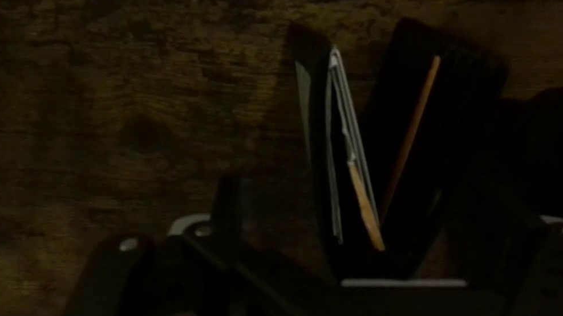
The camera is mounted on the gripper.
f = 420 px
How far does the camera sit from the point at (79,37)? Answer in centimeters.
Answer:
Around 24.1 centimeters.
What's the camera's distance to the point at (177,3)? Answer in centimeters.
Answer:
Around 22.7 centimeters.
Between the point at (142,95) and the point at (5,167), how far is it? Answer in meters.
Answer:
Around 0.116 meters.
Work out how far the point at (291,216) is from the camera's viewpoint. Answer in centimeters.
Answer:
Around 27.1 centimeters.
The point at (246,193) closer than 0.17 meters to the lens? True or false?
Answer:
False.
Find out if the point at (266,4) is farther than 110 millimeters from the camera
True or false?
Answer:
True.
